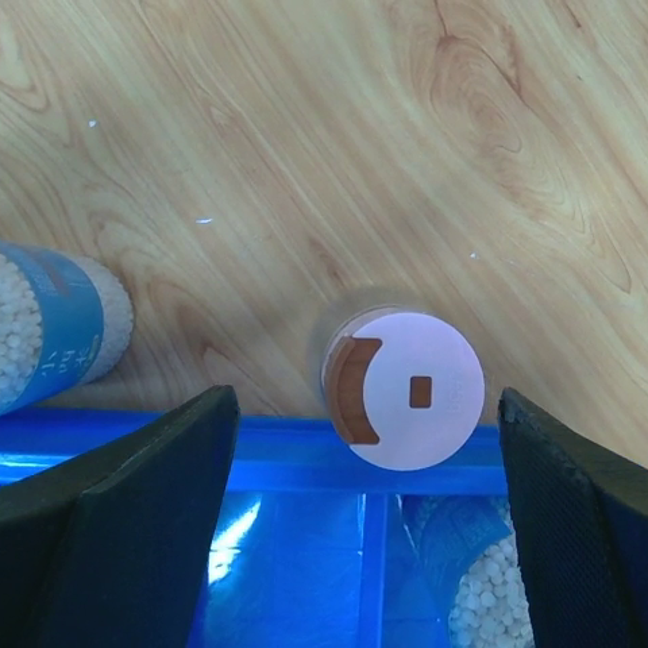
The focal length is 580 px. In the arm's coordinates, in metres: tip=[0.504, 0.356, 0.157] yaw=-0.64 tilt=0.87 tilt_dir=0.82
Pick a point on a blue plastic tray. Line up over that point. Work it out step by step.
Blue plastic tray: pixel (316, 579)
Going straight down, the gripper lands at: (355, 388)
Gap right in the picture: about -0.010 m
Gap up in the picture: about -0.104 m
Picture right, in the arm's axes = (cos(yaw), sin(yaw)) = (cos(-0.64), sin(-0.64)) = (0.802, -0.597)
Picture up, in the arm's axes = (-sin(yaw), cos(yaw)) = (0.597, 0.802)
Move = gap right * picture right + gap up * picture up = -0.010 * (0.802, -0.597) + (-0.104) * (0.597, 0.802) = (-0.070, -0.077) m
New position = tip + move = (0.504, 0.356) + (-0.070, -0.077) = (0.434, 0.279) m
Distance to move = sqrt((-0.070)^2 + (-0.077)^2) = 0.104 m
Lined up before the move (within 0.02 m)? 0.104 >= 0.02, so no
